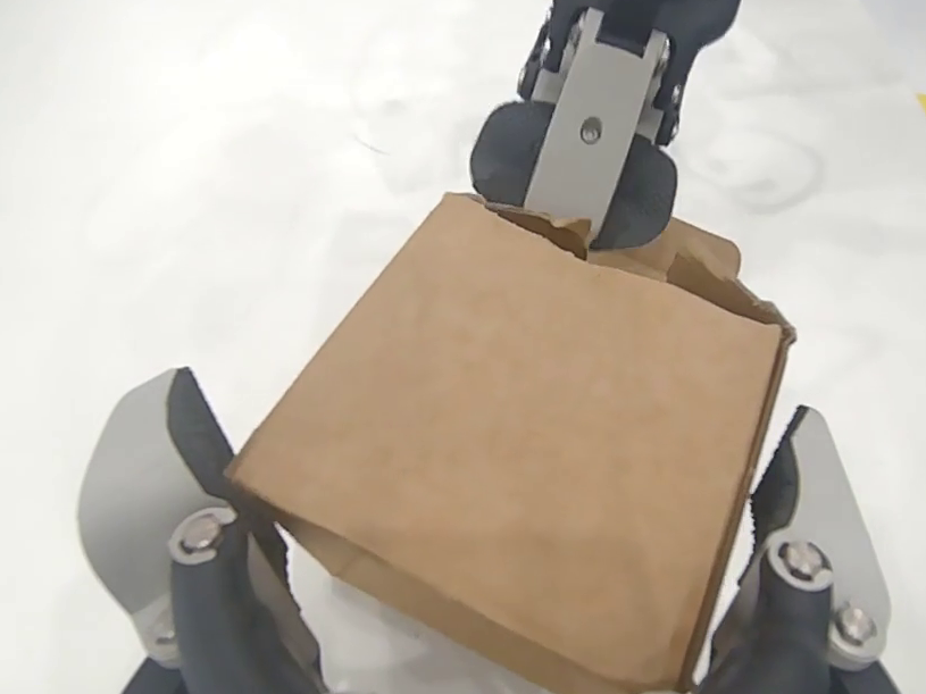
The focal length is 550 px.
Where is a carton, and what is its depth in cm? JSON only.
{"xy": [519, 426], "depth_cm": 9.7}
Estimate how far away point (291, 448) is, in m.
0.094
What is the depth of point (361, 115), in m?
0.270
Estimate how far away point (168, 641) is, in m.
0.077
